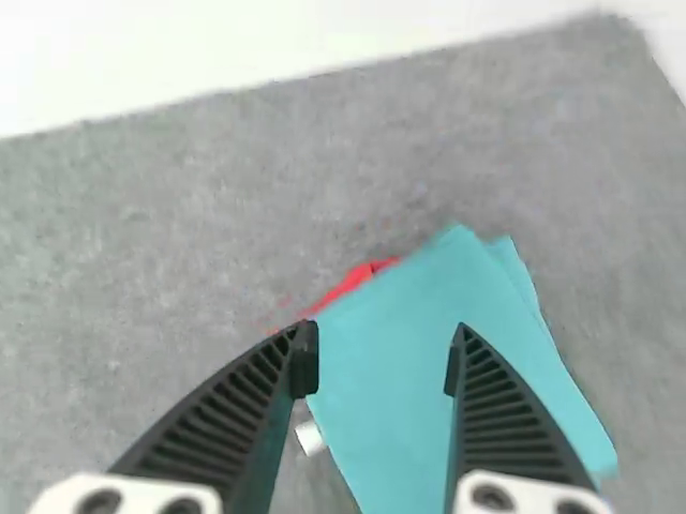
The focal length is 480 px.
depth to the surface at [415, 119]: 396mm
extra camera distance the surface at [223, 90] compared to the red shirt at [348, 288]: 75mm
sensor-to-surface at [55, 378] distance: 316mm
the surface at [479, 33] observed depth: 426mm
